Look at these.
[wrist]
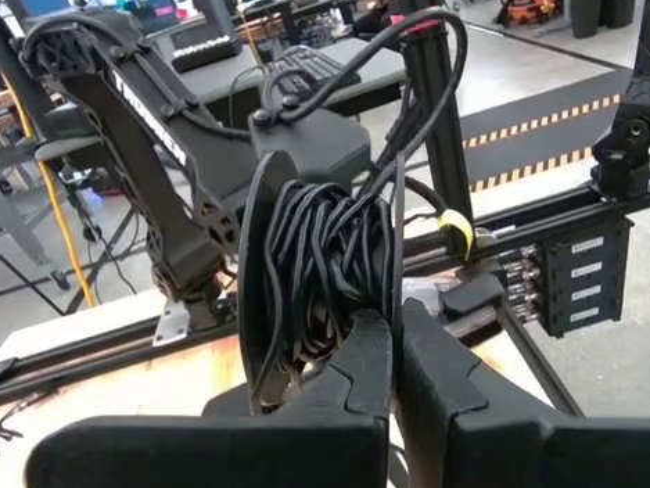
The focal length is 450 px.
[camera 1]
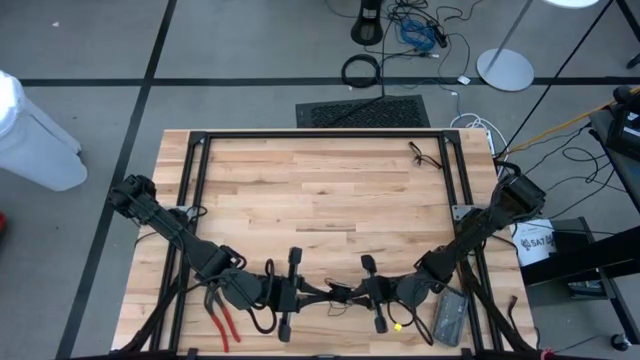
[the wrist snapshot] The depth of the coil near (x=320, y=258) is 0.11 m.
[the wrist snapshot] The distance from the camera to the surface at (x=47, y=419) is 0.60 m.
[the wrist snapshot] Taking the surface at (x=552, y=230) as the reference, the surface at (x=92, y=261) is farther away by 2.09 m.
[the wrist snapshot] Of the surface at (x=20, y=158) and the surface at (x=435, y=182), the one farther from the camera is the surface at (x=20, y=158).
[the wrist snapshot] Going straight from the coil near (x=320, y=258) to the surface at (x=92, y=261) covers 2.90 m.
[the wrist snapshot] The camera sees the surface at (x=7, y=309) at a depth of 2.53 m.
